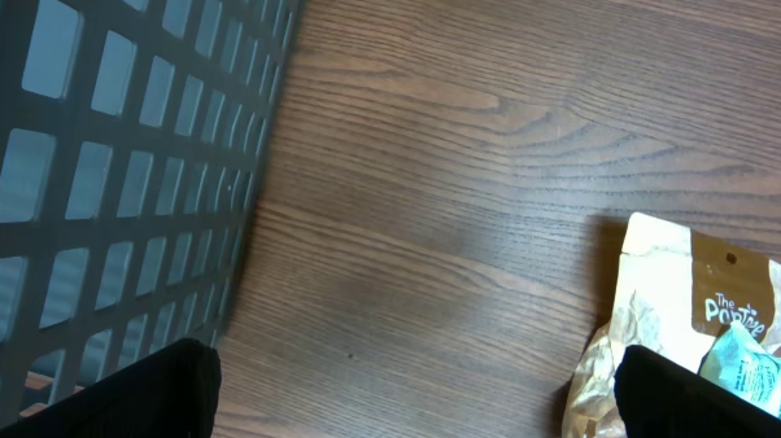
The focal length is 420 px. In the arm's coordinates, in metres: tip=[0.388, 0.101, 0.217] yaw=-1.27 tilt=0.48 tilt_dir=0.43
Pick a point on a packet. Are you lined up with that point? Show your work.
Packet: pixel (755, 375)
Spot straight below the gripper: (431, 265)
Offset right in the image ≈ 0.186 m
Offset up in the image ≈ -0.054 m
Image right, in the arm's axes = (cos(yaw), sin(yaw)) = (cos(-1.27), sin(-1.27)) = (0.296, -0.955)
Image up, in the arm's axes = (-sin(yaw), cos(yaw)) = (0.955, 0.296)
Move = offset right * image right + offset up * image up = 0.186 * (0.296, -0.955) + (-0.054) * (0.955, 0.296) = (0.003, -0.194) m
New position = tip + move = (0.388, 0.101) + (0.003, -0.194) = (0.391, -0.093) m
Distance to move = sqrt(0.003^2 + (-0.194)^2) = 0.194 m
Lined up (within 0.02 m)? 0.194 >= 0.02, so no
